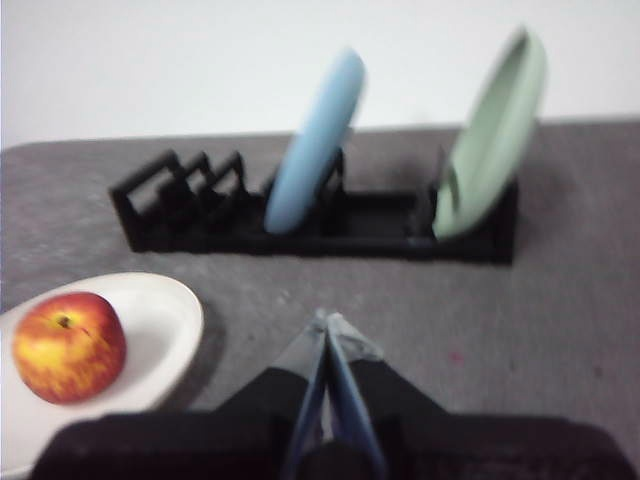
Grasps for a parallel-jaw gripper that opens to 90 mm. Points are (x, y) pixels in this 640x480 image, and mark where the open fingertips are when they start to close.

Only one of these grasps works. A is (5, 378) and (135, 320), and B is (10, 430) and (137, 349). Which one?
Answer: A

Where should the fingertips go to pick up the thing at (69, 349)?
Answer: [[4, 384], [134, 315]]

